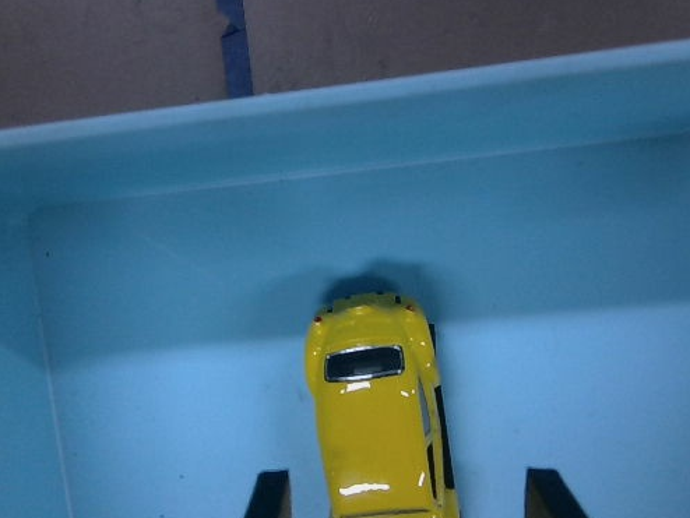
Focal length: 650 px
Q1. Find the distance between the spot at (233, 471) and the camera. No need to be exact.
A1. ~255 mm.

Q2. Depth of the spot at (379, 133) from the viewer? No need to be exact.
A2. ~177 mm.

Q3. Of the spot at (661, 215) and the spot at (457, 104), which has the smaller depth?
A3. The spot at (457, 104).

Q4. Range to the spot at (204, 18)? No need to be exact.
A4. ~246 mm.

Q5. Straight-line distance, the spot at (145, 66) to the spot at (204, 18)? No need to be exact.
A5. ~29 mm.

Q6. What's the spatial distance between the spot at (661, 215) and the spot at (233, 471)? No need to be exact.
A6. ~186 mm.

